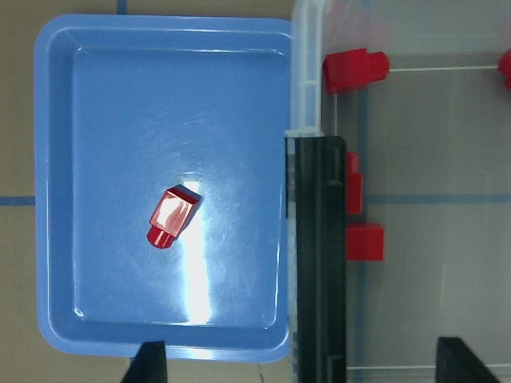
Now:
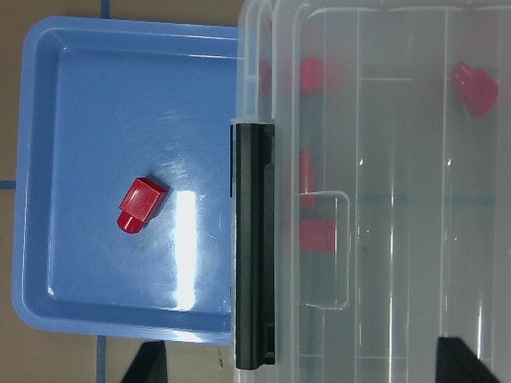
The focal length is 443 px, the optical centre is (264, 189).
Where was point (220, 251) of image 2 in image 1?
[257, 262]
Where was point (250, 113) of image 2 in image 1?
[310, 124]
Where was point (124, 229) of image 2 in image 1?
[155, 245]
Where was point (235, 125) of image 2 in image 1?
[292, 138]
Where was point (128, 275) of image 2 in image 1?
[160, 291]
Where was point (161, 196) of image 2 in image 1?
[193, 207]
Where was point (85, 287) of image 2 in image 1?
[114, 305]
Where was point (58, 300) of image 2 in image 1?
[87, 321]
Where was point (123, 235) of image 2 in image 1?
[153, 250]
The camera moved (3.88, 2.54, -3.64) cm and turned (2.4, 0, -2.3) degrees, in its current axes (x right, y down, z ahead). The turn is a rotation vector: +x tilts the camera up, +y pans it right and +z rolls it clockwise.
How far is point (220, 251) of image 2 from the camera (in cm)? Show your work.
Match in image 1: (257, 262)
Lens distortion: small
Corrected for the turn = (257, 262) rotated by (-2.4, 0, 2.3) degrees = (254, 281)
Shift in x = 254 - 220 = 34 px
Pixels from centre = 254 - 264 = -10 px
Depth = (focal length · move right - pixels from centre · move ahead) / shift = (443 · 3.88 - (-10) · (-3.64)) / 34 = (1718.84 - 36.4) / 34 = 1682.44 / 34 = 49.5 cm
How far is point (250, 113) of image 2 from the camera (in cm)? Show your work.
Match in image 1: (310, 124)
Lens distortion: small
Corrected for the turn = (310, 124) rotated by (-2.4, 0, 2.3) degrees = (312, 145)
Shift in x = 312 - 250 = 62 px
Pixels from centre = 312 - 264 = 48 px
Depth = (focal length · move right - pixels from centre · move ahead) / shift = (443 · 3.88 - 48 · (-3.64)) / 62 = (1718.84 - (-174.72)) / 62 = 1893.56 / 62 = 30.5 cm
